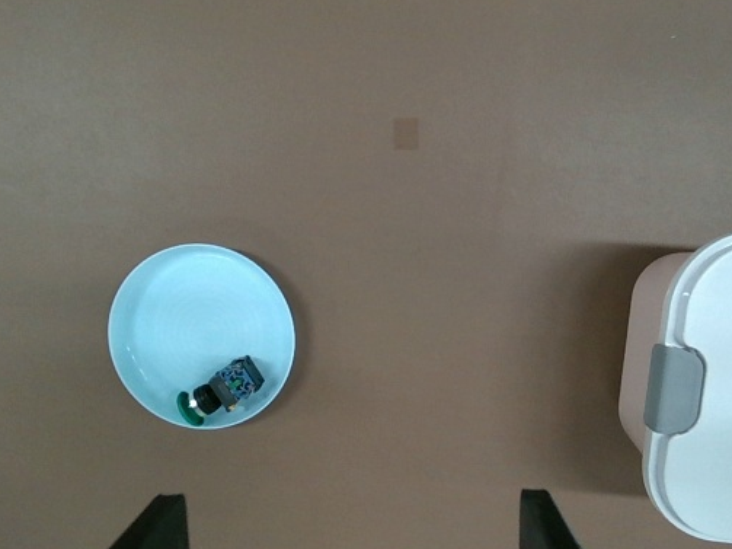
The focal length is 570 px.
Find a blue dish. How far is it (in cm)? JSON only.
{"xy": [163, 299], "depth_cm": 56.4}
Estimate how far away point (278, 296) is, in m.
0.550
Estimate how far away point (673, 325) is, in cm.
40.7
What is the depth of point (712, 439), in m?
0.409
